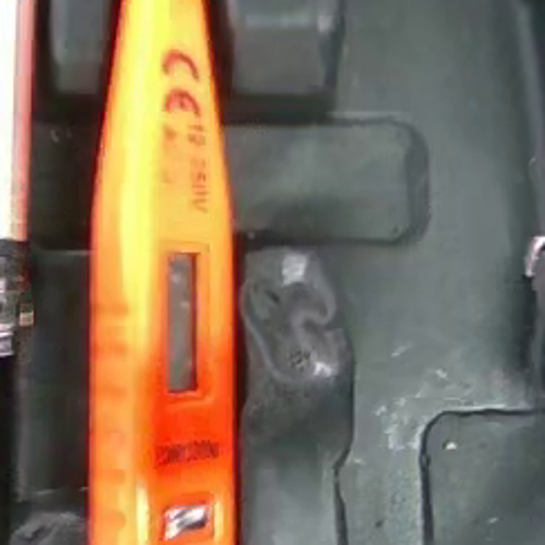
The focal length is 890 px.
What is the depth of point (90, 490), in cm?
10.7
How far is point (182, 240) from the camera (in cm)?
10.8
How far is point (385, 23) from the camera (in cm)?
13.6
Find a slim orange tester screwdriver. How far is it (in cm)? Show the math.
Position in the image: (161, 253)
Edge pixels: (92, 224), (231, 224)
Span in the image = 231 - 92 = 139 px
Real span ≈ 1.8 cm
Depth = focal length · real span / span in the image = 890 · 1.8 / 139 = 11.5 cm
